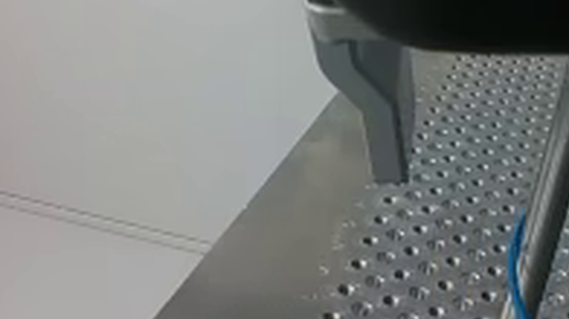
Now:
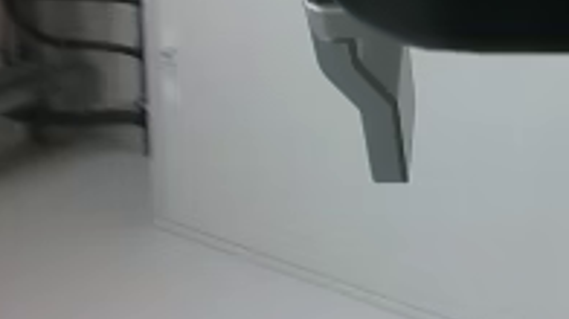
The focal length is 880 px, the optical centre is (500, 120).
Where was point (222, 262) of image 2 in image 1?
out of view
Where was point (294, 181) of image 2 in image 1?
out of view
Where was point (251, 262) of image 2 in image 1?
out of view
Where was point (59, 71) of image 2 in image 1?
out of view
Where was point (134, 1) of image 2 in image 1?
out of view
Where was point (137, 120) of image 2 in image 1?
out of view
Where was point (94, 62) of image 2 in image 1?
out of view
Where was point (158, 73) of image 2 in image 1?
out of view
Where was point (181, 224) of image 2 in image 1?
out of view
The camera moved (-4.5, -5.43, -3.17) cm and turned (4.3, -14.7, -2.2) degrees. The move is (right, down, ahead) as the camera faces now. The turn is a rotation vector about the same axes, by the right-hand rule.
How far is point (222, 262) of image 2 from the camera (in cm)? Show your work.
Match in image 1: out of view, so can't triangulate
Depth ≈ 164.2 cm
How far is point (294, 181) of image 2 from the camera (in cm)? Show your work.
Match in image 1: out of view, so can't triangulate
Depth ≈ 156.5 cm
